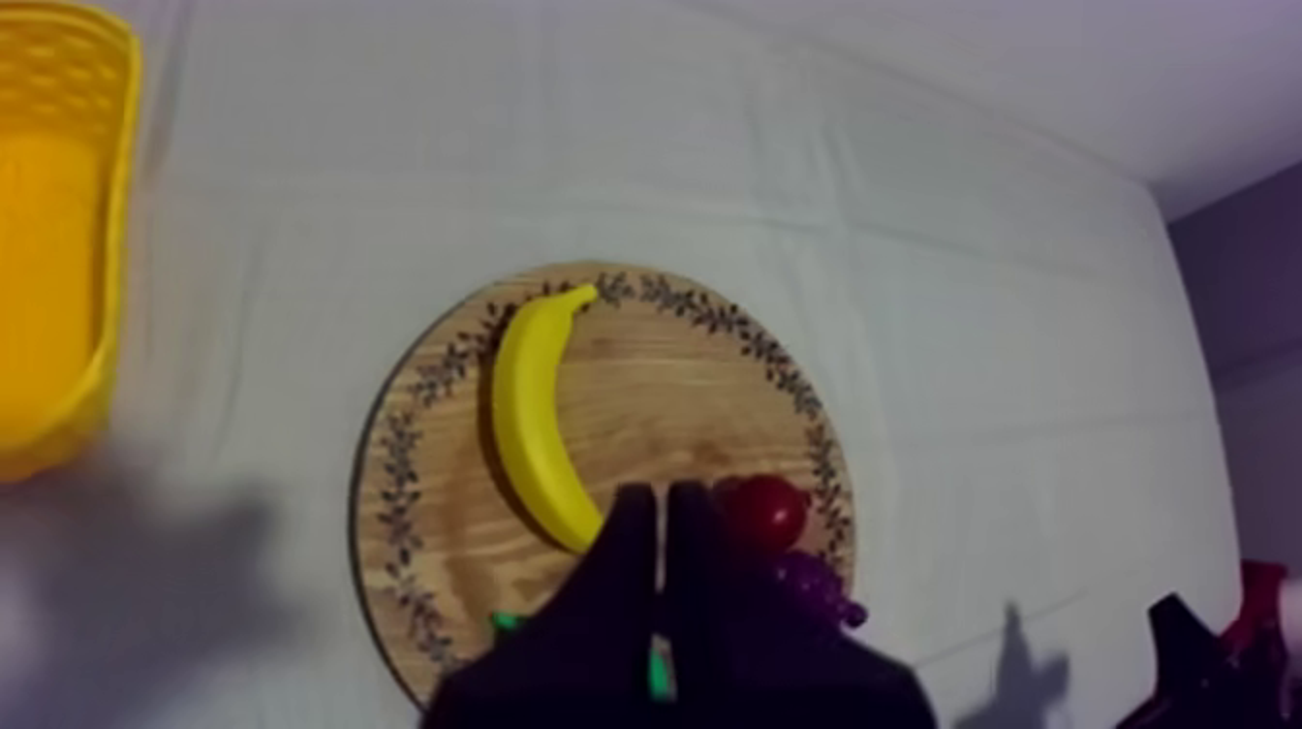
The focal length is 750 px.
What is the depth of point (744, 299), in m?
0.529
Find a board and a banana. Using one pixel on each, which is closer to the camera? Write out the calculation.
Board: pixel (659, 371), depth ≈ 47.4 cm
Banana: pixel (531, 412), depth ≈ 38.8 cm
Comparison: 38.8 < 47.4
Closer to the camera: banana
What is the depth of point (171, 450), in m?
0.334
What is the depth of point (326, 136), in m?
0.419
